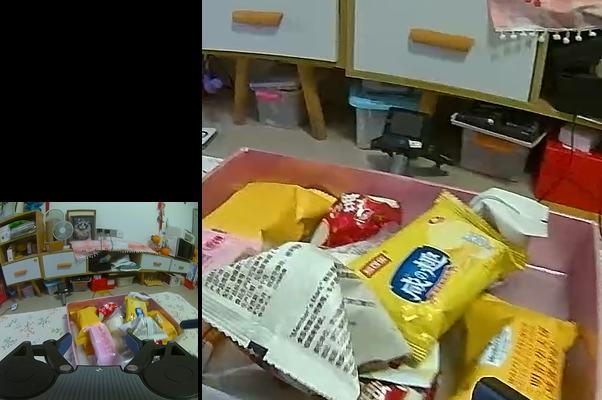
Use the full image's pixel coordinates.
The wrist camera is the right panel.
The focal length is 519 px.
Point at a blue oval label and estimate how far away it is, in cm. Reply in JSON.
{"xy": [431, 269], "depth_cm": 23.8}
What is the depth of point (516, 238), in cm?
24.4
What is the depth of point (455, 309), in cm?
23.2
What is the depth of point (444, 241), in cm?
25.0
